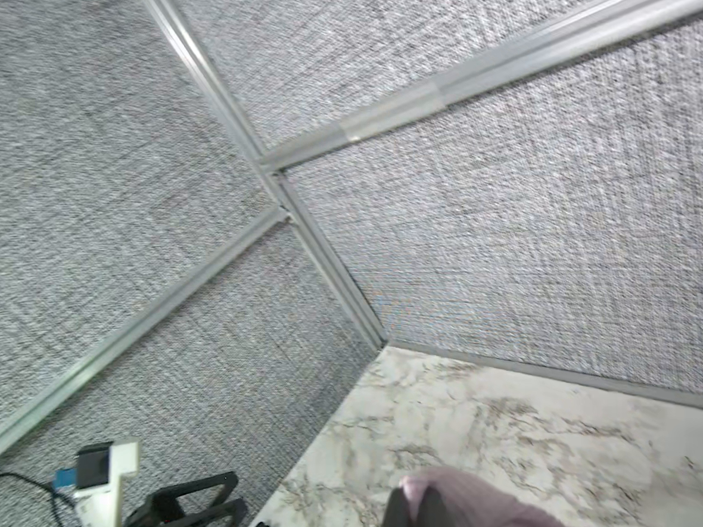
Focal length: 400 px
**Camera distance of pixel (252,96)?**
77 cm

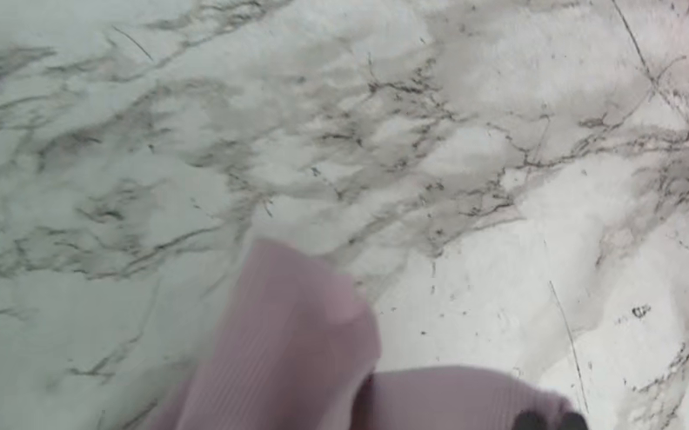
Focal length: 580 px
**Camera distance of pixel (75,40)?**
34 cm

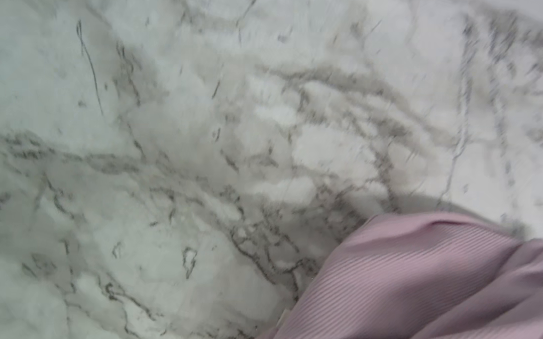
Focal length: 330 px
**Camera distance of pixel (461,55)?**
27 cm

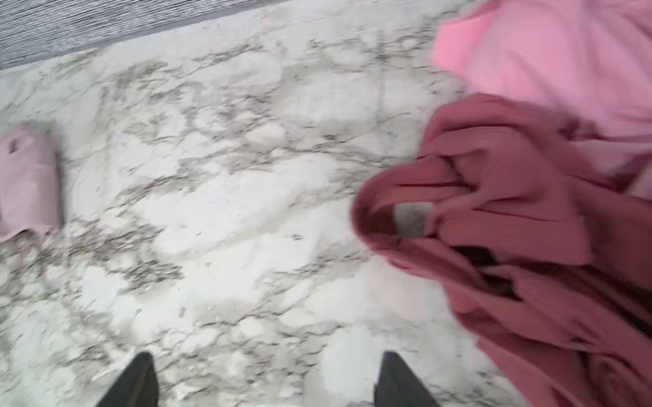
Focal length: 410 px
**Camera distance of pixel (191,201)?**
39 cm

